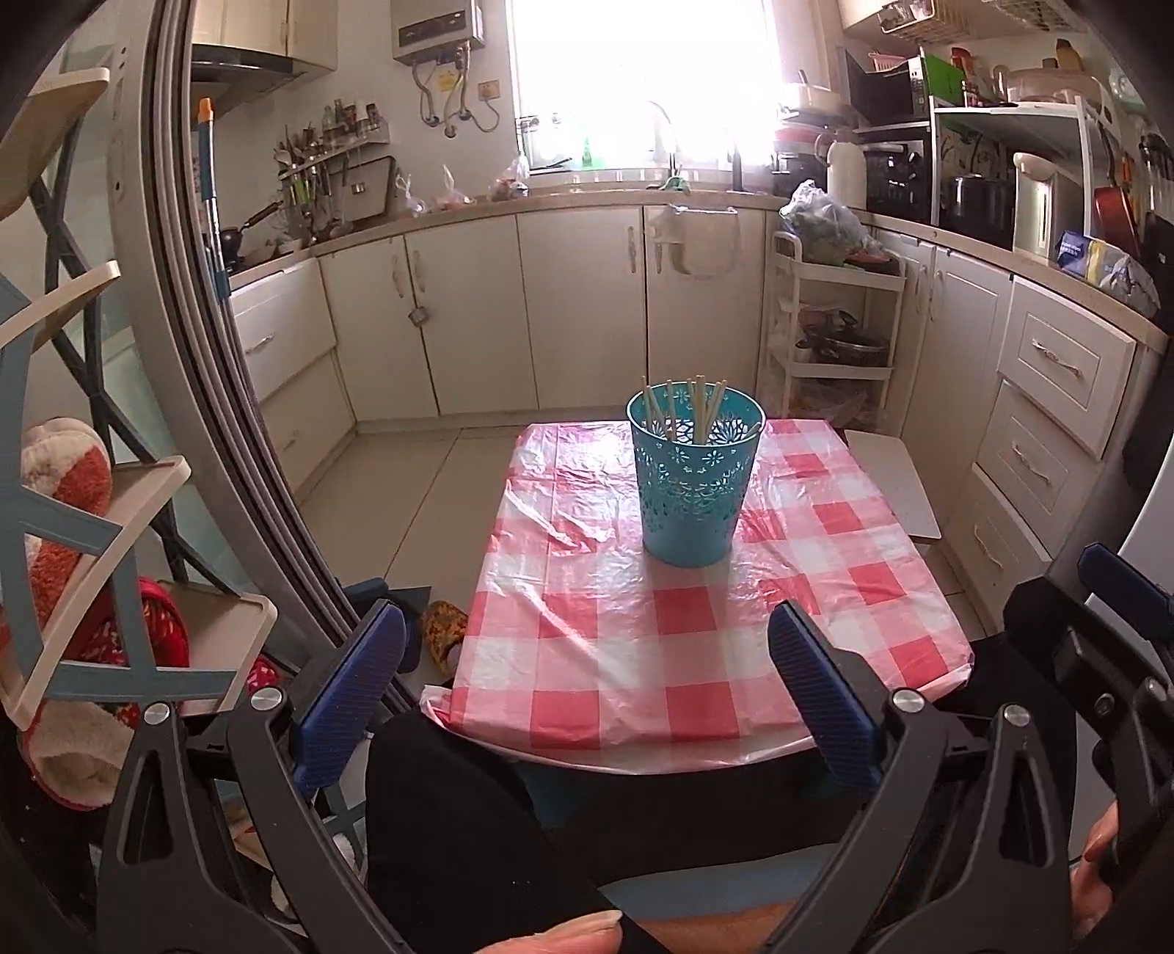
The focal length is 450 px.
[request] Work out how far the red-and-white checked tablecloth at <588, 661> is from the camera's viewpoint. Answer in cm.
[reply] About 37.0 centimeters.
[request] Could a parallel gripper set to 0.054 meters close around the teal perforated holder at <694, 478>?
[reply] No.
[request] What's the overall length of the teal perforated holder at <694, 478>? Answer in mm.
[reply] About 193 millimeters.
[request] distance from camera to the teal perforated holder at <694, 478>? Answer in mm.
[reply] About 382 millimeters.
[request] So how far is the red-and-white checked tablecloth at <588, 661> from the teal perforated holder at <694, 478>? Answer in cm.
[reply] About 18.4 centimeters.
